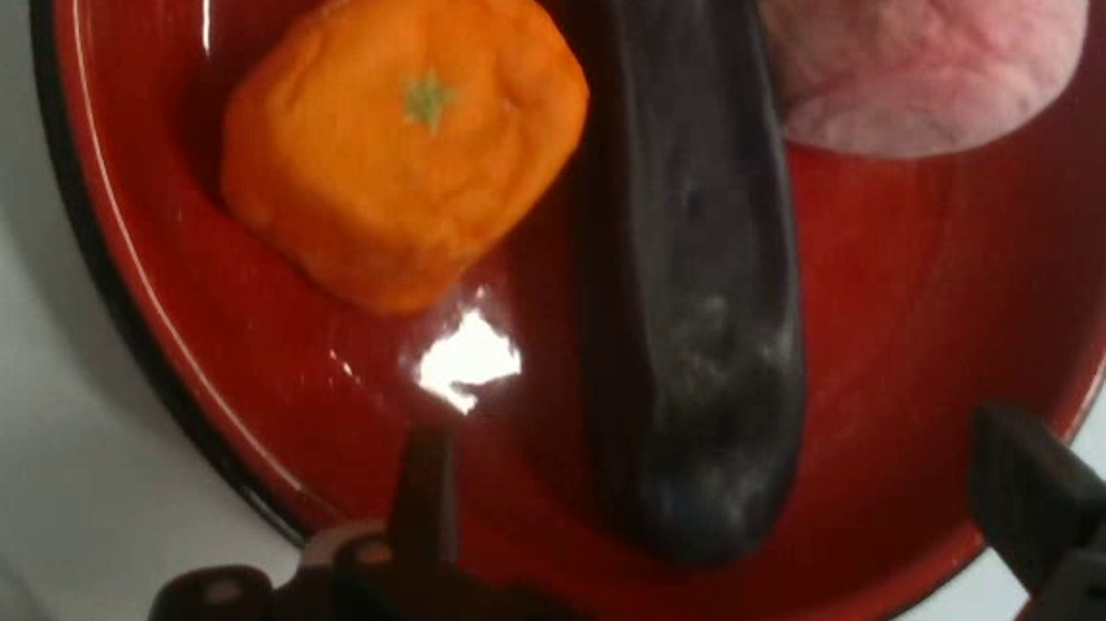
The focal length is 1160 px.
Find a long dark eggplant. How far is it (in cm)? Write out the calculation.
Pixel: (693, 233)
Endpoints: (582, 182), (782, 156)
Apparent span = √((782 - 582)² + (182 - 156)²) = 202 px
Actual span ≈ 3.9 cm
Depth = focal length × actual span / apparent span = 1160 × 3.9 / 202 = 22.4 cm
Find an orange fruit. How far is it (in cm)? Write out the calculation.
Pixel: (404, 127)
Endpoints: (295, 23), (513, 228)
Apparent span = √((513 - 295)² + (228 - 23)²) = 299 px
Actual span ≈ 5.0 cm
Depth = focal length × actual span / apparent span = 1160 × 5.0 / 299 = 19.4 cm
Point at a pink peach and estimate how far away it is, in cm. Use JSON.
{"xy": [962, 2], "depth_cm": 21.6}
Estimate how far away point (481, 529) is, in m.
0.230
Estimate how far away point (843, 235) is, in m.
0.275
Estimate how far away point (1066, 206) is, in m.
0.275
